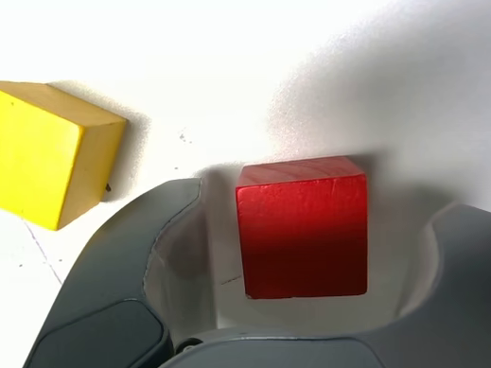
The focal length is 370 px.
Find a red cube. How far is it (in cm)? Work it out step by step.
Pixel: (303, 228)
Edge pixels: (238, 231), (367, 225)
Size in pixels = sqrt((367 - 238)^2 + (231 - 225)^2) = 129 px
Actual size: about 3.9 cm
Distance = focal length * actual size / size in pixels = 370 * 3.9 / 129 = 11.2 cm
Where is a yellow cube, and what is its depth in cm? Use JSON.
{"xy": [36, 151], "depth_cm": 12.3}
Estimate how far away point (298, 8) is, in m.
0.133
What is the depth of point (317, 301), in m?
0.166
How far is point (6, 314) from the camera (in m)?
0.199
